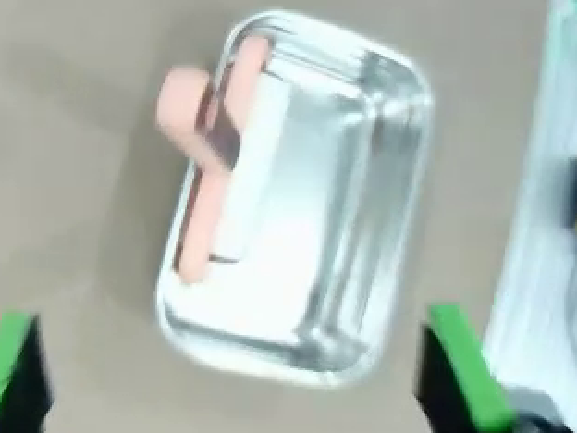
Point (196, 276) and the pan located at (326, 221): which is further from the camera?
pan located at (326, 221)

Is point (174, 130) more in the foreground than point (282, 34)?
yep

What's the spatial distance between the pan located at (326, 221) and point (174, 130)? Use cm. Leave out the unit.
19.8

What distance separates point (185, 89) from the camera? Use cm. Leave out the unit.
22.3

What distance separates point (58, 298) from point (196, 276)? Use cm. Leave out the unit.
8.8

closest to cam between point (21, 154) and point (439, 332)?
point (439, 332)

